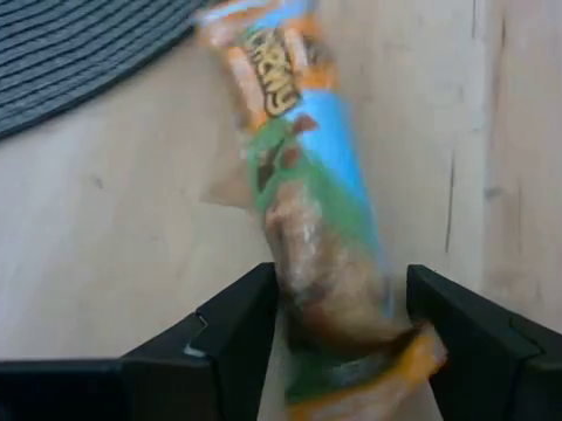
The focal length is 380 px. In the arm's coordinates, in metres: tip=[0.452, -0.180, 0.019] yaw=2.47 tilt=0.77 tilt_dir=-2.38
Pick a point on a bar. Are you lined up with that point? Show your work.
Bar: at (321, 211)
Spot straight below the gripper: (341, 280)
Offset right in the picture ~ -0.009 m
Offset up in the picture ~ 0.012 m
Picture right, in the arm's axes = (cos(yaw), sin(yaw)) = (cos(2.47), sin(2.47)) = (-0.783, 0.622)
Picture up, in the arm's axes = (-sin(yaw), cos(yaw)) = (-0.622, -0.783)
Move = offset right * picture right + offset up * picture up = -0.009 * (-0.783, 0.622) + 0.012 * (-0.622, -0.783) = (0.000, -0.015) m
Target = tip + move = (0.452, -0.180) + (0.000, -0.015) = (0.452, -0.195) m
Distance to move = sqrt(0.000**2 + (-0.015)**2) = 0.015 m
Lined up (within 0.02 m)? 0.015 < 0.02, so yes
